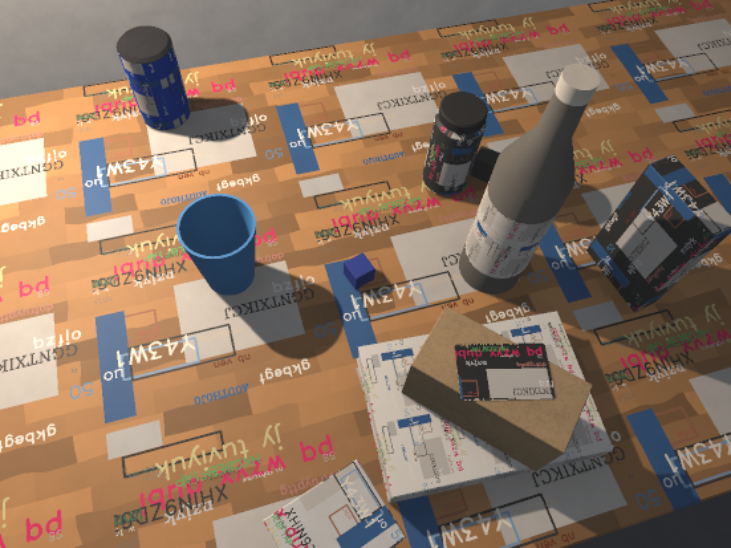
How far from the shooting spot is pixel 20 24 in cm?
87.9

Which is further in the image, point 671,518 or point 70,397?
point 671,518

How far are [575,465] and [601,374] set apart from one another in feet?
0.36

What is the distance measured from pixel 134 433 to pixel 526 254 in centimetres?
45.3

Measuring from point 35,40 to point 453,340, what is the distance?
0.81 metres

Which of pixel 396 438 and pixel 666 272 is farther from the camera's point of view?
pixel 666 272

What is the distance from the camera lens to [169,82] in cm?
74.7

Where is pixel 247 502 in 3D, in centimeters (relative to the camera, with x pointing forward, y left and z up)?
(58.2, 11.7, -22.6)

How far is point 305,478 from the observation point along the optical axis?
23.50 inches

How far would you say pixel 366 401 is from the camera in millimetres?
639

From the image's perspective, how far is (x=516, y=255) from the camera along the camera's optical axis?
0.64m

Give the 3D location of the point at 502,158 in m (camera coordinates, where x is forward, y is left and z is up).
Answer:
(0.565, -0.130, 0.110)

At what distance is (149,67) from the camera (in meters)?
0.71

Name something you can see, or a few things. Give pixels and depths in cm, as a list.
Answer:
- jar (454, 142): 68.9 cm
- bottle (527, 189): 54.7 cm
- box (333, 531): 39.9 cm

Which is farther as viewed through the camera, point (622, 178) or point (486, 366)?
point (622, 178)

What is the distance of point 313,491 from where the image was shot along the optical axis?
0.41 metres

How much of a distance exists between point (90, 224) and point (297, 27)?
0.52 m

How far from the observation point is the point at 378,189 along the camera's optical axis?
0.78 meters
